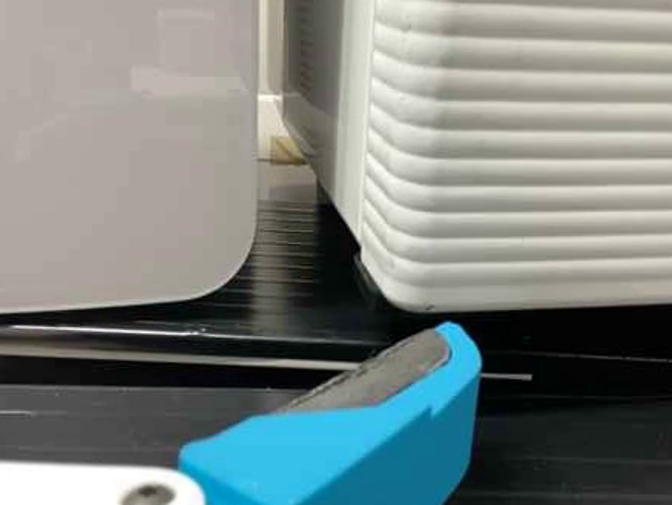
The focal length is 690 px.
Which of these two is further from the camera: point column 322, row 68, point column 484, row 433?
Answer:
Point column 322, row 68
Does the camera see point column 34, row 17 at a greater distance than point column 135, row 280?
Answer:
No
Depth of point column 646, row 392 from the viewer, in centimeters?
Answer:
Approximately 28.7 centimetres
Please report the distance between the lens and point column 92, row 226. [centimeters]
Answer:
Approximately 27.6 centimetres
Let me know the depth of point column 309, row 17. [centimeters]
Answer:
Approximately 37.1 centimetres
